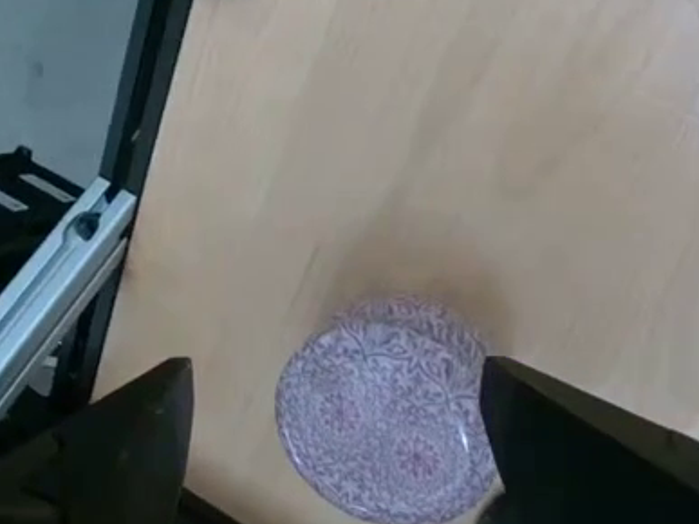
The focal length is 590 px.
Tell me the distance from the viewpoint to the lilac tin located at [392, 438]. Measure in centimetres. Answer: About 15.3 centimetres from the camera.
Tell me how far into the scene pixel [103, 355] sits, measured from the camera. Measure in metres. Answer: Maybe 0.226 metres.
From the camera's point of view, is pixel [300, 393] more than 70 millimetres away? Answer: yes
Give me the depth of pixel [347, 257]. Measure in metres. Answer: It's roughly 0.186 metres from the lens.
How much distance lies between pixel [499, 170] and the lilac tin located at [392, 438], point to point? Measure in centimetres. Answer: Straight line: 7.8 centimetres.
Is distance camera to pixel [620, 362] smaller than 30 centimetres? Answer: yes
